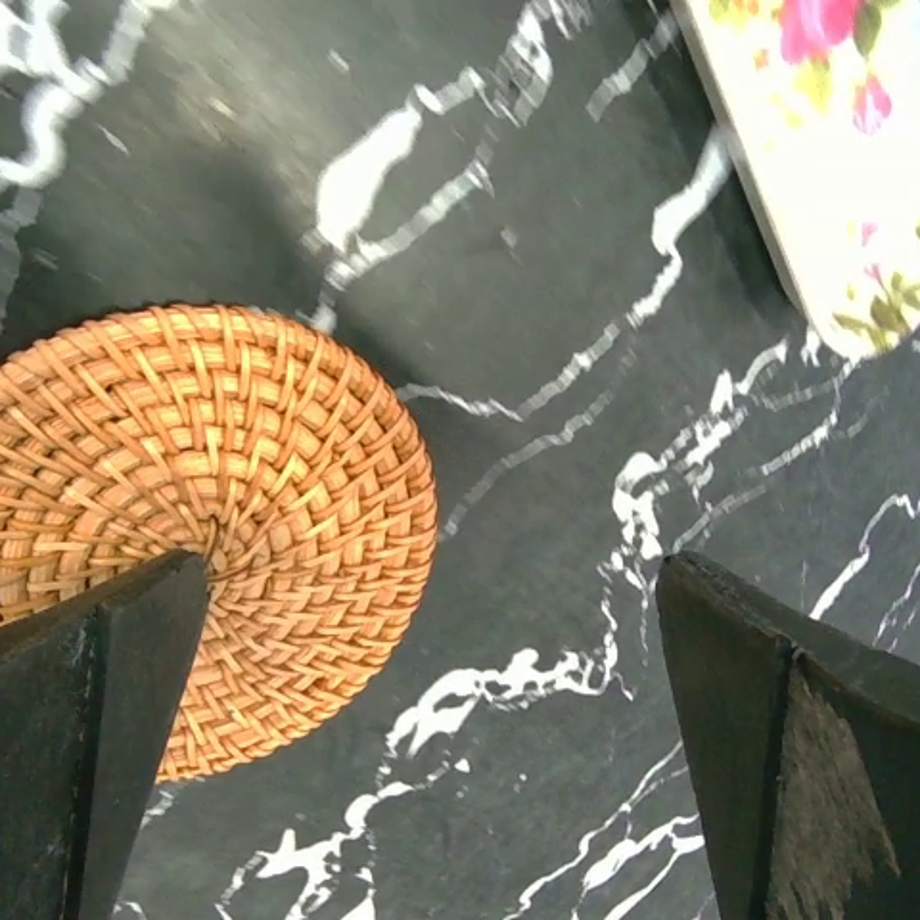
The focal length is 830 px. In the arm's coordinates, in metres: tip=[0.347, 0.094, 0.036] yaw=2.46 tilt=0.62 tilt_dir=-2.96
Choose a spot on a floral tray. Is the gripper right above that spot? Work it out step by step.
Floral tray: pixel (919, 123)
Spot straight below the gripper: (389, 529)
Error right in the picture ≈ 0.136 m
Error up in the picture ≈ 0.073 m
Picture right, in the arm's axes = (cos(yaw), sin(yaw)) = (cos(2.46), sin(2.46)) = (-0.777, 0.630)
Picture up, in the arm's axes = (-sin(yaw), cos(yaw)) = (-0.630, -0.777)
Move = error right × picture right + error up × picture up = 0.136 × (-0.777, 0.630) + 0.073 × (-0.630, -0.777) = (-0.152, 0.029) m
New position = tip + move = (0.347, 0.094) + (-0.152, 0.029) = (0.195, 0.123) m
Distance to move = √((-0.152)² + 0.029²) = 0.155 m
Lined up (within 0.02 m)? 0.155 ≥ 0.02, so no
